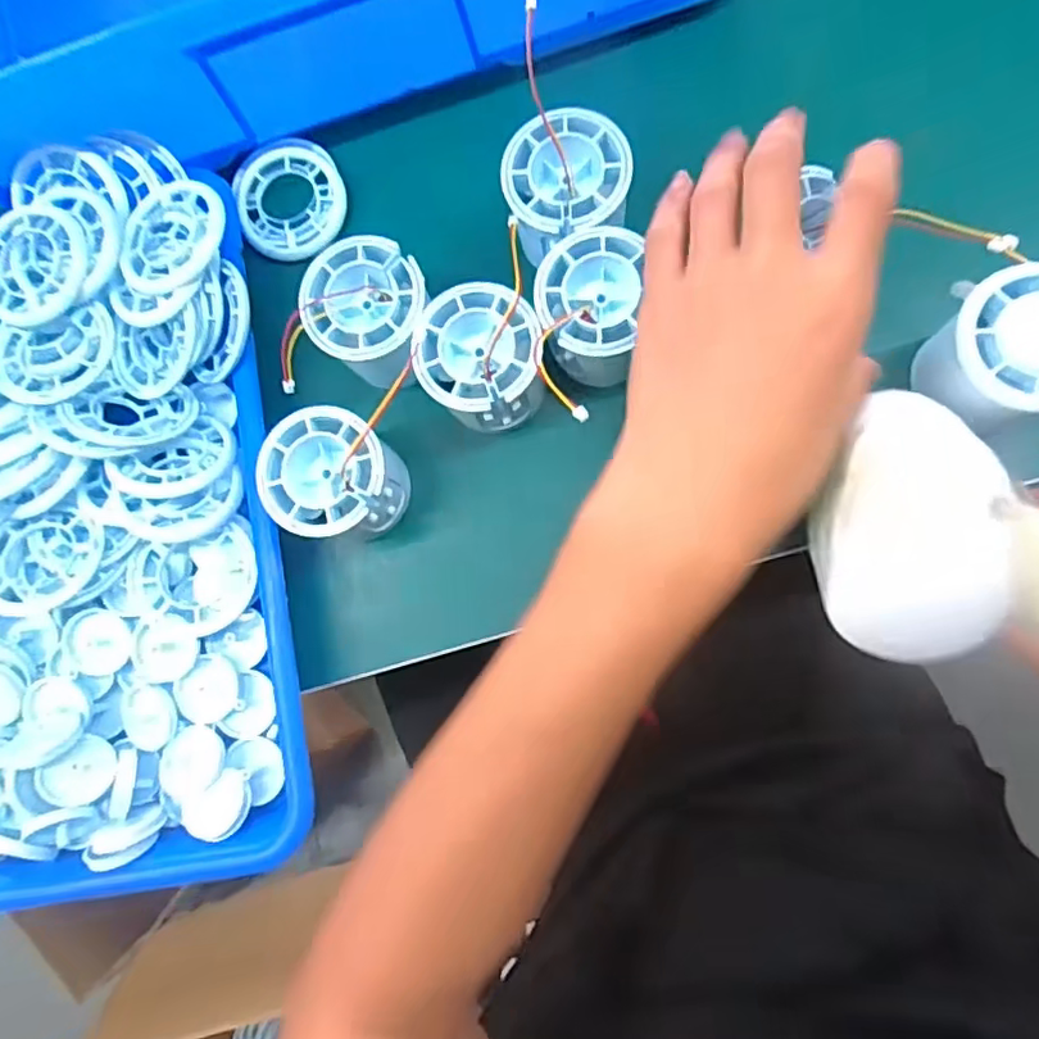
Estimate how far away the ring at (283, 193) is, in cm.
36.7
